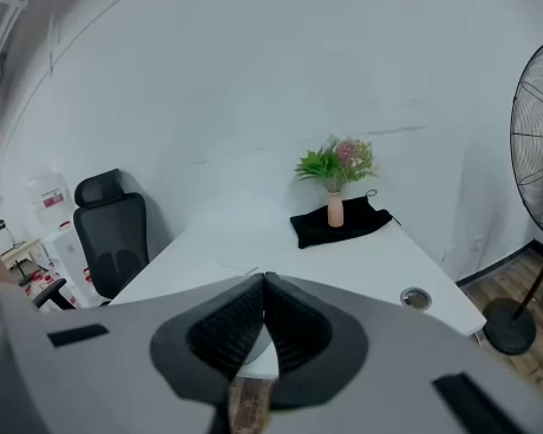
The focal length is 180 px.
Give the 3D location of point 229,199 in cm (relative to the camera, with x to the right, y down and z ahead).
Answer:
(-18.2, -7.2, 75.9)

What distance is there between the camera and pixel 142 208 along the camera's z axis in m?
0.768

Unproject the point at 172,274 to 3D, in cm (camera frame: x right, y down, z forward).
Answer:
(-31.2, 19.1, 52.9)

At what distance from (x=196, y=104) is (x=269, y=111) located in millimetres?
303

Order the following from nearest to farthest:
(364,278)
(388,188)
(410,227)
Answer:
(364,278) < (388,188) < (410,227)

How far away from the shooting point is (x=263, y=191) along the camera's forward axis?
72.8 centimetres

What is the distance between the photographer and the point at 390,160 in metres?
0.620

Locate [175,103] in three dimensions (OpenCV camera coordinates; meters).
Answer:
(-0.406, -0.464, 0.594)

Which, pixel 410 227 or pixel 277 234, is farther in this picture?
pixel 410 227

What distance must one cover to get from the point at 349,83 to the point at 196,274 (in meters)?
0.838

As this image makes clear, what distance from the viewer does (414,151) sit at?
1.935ft

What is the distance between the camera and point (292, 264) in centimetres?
49.8

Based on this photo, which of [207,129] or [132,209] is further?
[132,209]

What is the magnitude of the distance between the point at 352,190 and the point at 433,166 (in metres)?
0.400

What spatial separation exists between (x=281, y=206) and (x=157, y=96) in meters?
0.735

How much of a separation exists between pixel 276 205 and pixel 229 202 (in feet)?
0.676

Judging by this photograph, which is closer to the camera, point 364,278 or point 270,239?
point 364,278

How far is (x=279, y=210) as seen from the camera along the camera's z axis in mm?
758

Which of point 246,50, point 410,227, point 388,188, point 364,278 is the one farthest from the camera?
point 410,227

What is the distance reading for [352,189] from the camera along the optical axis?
0.689 m

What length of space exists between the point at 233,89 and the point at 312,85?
0.983 feet

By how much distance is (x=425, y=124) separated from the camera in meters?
0.535

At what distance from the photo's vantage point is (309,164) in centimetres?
54.2
